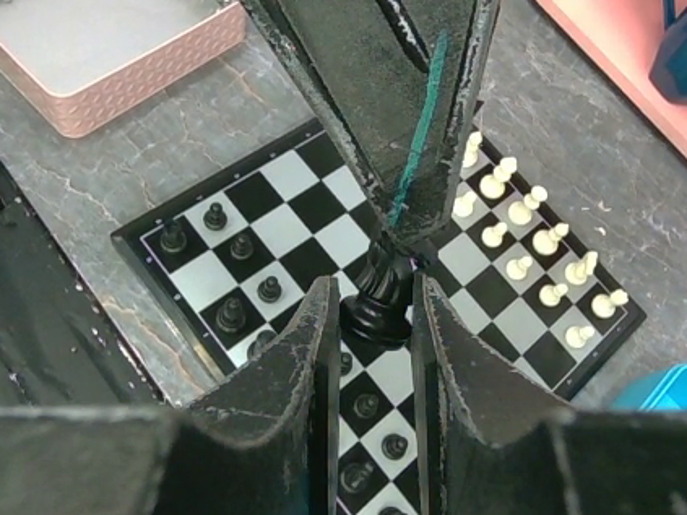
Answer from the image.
1. i need the depth for the point at (164, 195)
(in cm)
Its depth is about 45.7 centimeters.
2. Could you estimate how far the point at (33, 260) is from the camera? (in cm)
Estimated at 42.2 centimeters.
3. From the viewpoint of this shot, is the point at (436, 155) under 5 centimeters away?
no
4. What's the depth to the point at (325, 158)? (in cm)
It's roughly 47.5 centimeters from the lens.
5. Not the pixel distance, the real one: how far is the point at (187, 202) from the point at (86, 312)? (in cm)
Somewhere around 9.5 centimeters.
6. From where this photo was taken, how far away is the point at (86, 312)? (in cm)
It's about 41.7 centimeters away.
